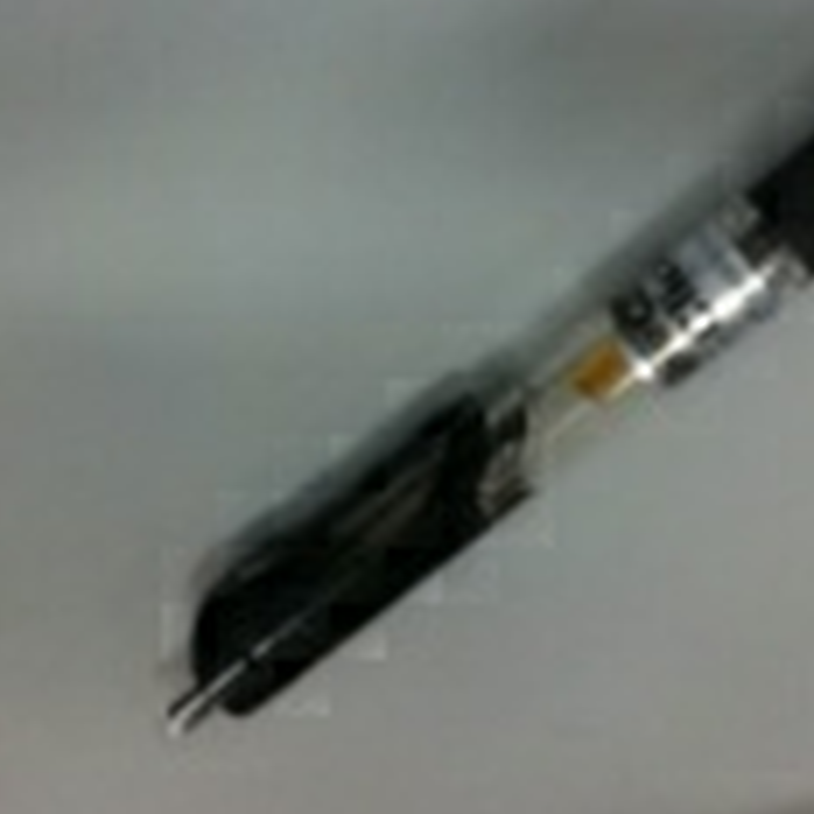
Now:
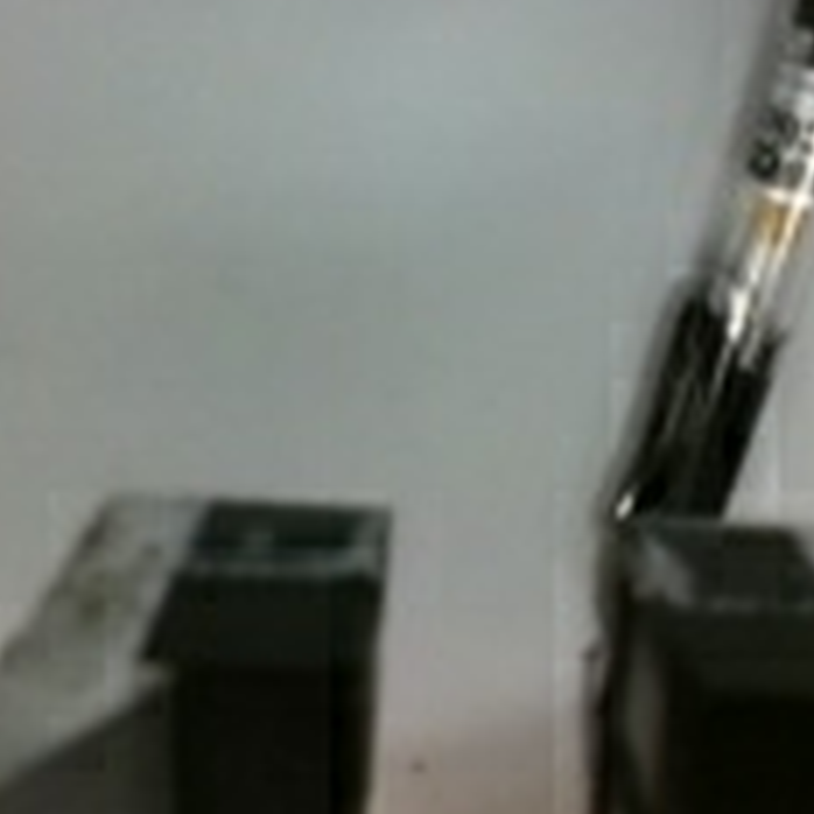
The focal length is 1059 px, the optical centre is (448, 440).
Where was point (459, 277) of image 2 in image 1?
[246, 397]
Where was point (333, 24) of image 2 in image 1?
[105, 88]
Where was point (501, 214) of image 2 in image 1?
[300, 331]
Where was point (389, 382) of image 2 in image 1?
[155, 511]
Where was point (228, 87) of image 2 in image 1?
out of view
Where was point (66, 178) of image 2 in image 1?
out of view
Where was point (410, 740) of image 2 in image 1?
out of view
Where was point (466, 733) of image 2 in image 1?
out of view
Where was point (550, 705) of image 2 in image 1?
out of view
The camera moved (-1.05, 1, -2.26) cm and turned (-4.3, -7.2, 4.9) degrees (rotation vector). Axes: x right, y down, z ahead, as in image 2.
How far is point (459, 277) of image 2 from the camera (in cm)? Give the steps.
Match in image 1: (246, 397)
Lens distortion: small
With the camera's turn undone = (246, 397) rotated by (4.3, 7.2, -4.9) degrees = (374, 330)
Parallax in x = 374 - 459 = -85 px
Pixels from centre = 374 - 448 = -74 px
Depth = (focal length · move right - pixels from centre · move ahead) / parallax = (1059 · (-1.05) - (-74) · (-2.26)) / (-85) = (-1111.95 - 167.24) / (-85) = -1279.19 / (-85) = 15.0 cm
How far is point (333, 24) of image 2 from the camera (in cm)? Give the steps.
Match in image 1: (105, 88)
Lens distortion: small
With the camera's turn undone = (105, 88) rotated by (4.3, 7.2, -4.9) degrees = (208, 36)
Parallax in x = 208 - 333 = -125 px
Pixels from centre = 208 - 448 = -240 px
Depth = (focal length · move right - pixels from centre · move ahead) / parallax = (1059 · (-1.05) - (-240) · (-2.26)) / (-125) = (-1111.95 - 542.4) / (-125) = -1654.35 / (-125) = 13.2 cm
